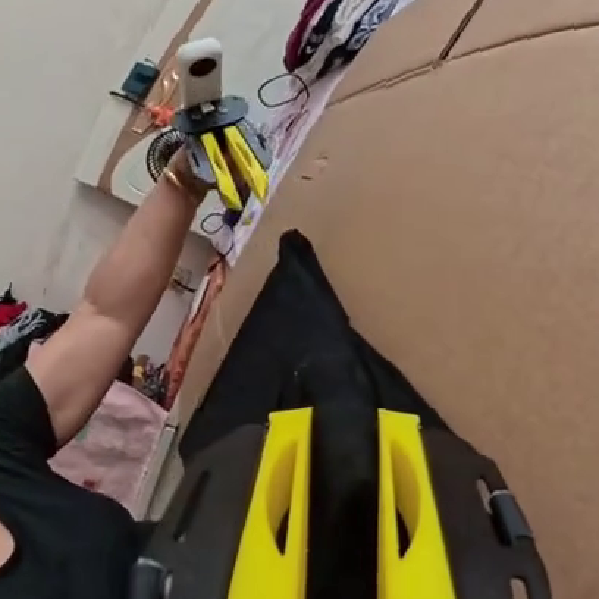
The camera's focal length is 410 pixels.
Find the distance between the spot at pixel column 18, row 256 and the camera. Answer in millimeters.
approx. 2640 mm
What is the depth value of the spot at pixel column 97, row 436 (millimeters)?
approx. 2323 mm
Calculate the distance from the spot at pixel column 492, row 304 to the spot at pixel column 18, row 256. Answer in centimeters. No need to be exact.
approx. 319 cm
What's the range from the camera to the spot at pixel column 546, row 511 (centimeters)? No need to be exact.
approx. 18 cm
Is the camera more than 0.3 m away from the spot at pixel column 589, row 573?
nope
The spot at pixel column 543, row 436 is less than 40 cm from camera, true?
yep
